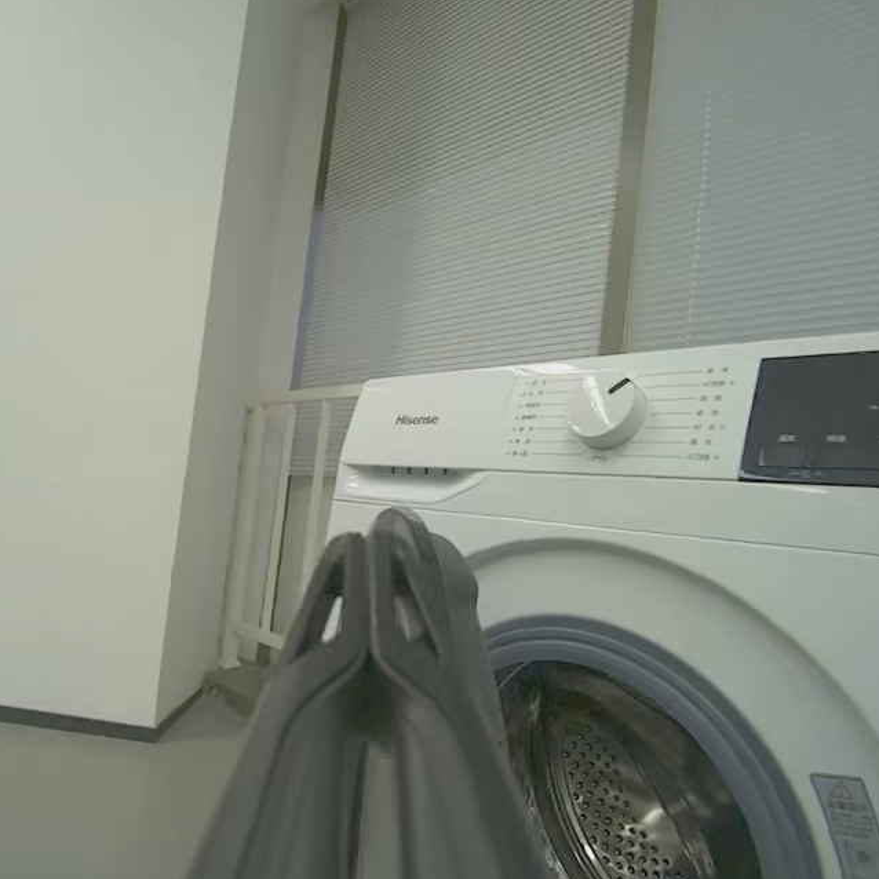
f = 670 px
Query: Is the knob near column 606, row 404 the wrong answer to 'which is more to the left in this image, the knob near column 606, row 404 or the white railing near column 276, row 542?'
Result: yes
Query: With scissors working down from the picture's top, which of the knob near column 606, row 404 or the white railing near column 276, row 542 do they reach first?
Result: the knob
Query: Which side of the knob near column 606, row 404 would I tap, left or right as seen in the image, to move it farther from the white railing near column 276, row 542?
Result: left
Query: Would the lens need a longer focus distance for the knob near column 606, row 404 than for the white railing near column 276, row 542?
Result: no
